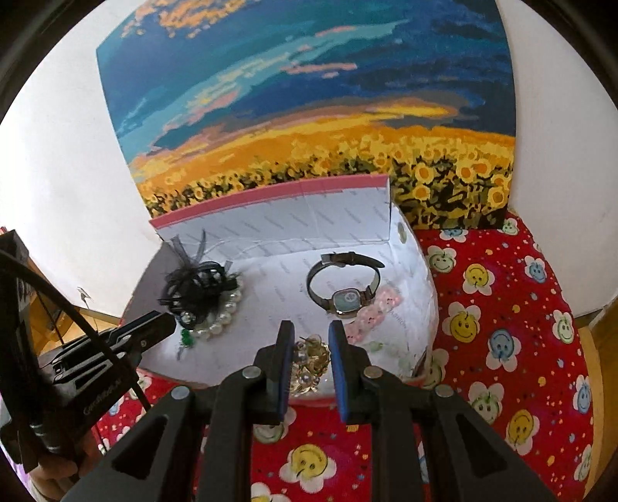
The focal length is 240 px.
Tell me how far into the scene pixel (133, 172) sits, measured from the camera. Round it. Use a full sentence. From the lens, pixel (133, 172) is about 25 centimeters away.
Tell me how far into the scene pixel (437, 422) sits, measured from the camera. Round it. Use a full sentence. From the lens, pixel (437, 422) is about 5 centimeters away.
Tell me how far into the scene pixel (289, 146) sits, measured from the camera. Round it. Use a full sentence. From the lens, pixel (289, 146) is about 22 centimeters away.
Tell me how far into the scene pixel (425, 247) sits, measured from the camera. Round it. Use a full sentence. From the lens, pixel (425, 247) is about 23 centimeters away.
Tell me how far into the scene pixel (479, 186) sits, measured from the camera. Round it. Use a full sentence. From the lens, pixel (479, 186) is about 20 centimeters away.
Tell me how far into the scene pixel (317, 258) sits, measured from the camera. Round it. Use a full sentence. From the lens, pixel (317, 258) is about 25 centimeters away.
